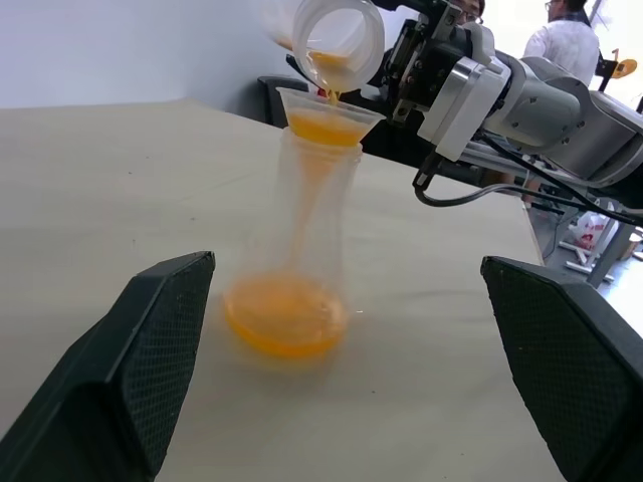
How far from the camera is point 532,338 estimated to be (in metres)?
0.079

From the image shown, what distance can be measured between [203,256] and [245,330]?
180 millimetres

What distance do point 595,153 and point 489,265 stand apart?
26.1 centimetres

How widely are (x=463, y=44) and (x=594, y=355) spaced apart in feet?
0.776

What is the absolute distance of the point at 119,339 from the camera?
0.199 ft

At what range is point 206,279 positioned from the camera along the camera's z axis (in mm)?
98

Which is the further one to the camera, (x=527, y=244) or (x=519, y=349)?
(x=527, y=244)

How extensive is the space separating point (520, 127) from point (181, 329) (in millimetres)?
284

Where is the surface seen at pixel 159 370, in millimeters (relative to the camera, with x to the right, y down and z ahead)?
(-28, 22, 69)

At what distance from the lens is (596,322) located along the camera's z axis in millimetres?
65

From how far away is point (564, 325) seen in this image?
0.070 meters

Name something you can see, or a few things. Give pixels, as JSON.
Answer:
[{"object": "bottle", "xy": [301, 250]}, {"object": "person", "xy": [567, 35]}, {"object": "funnel", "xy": [328, 115]}]

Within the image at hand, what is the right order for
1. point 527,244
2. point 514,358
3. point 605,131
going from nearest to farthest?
1. point 514,358
2. point 605,131
3. point 527,244

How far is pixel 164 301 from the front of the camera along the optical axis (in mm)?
71

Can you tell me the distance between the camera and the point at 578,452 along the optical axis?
66 millimetres

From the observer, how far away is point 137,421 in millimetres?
62

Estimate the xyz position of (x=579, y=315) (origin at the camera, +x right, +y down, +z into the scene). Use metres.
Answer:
(0.044, 0.013, 0.067)

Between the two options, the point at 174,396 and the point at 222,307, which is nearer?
the point at 174,396
